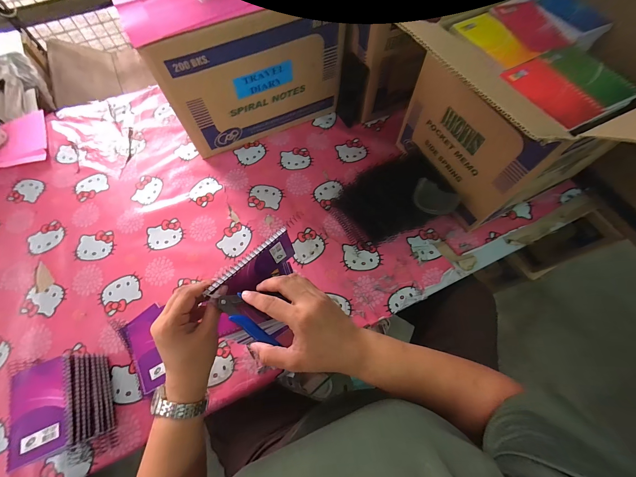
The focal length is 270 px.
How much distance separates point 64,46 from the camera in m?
1.264

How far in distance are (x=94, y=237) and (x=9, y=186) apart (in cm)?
30.1

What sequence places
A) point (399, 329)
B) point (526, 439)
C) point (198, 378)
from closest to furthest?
point (526, 439) → point (198, 378) → point (399, 329)

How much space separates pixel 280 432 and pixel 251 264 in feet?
1.127

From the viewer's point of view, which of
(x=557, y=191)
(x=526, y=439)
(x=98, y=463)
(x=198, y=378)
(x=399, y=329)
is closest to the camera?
(x=526, y=439)

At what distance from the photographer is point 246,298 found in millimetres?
318

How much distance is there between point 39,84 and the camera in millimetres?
990

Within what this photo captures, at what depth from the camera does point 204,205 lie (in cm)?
65.7

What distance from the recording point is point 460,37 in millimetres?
449

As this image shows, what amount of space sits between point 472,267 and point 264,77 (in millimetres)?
618

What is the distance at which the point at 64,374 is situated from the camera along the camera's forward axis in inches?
16.84

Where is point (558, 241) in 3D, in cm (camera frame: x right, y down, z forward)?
(70.1, 1.0, 78.0)

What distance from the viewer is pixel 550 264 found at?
83.5cm

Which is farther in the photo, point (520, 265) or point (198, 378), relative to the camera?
point (520, 265)

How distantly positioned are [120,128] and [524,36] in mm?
950

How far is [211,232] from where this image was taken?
0.630 m

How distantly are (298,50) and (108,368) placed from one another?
74.4cm

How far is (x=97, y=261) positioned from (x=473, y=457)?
2.409 feet

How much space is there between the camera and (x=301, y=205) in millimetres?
652

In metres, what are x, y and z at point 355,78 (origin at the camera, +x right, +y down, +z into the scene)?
(0.092, -0.390, 0.651)

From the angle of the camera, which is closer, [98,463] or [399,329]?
[98,463]

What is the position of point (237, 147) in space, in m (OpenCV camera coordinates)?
(-0.216, -0.244, 0.721)

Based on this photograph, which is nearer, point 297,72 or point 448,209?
point 448,209
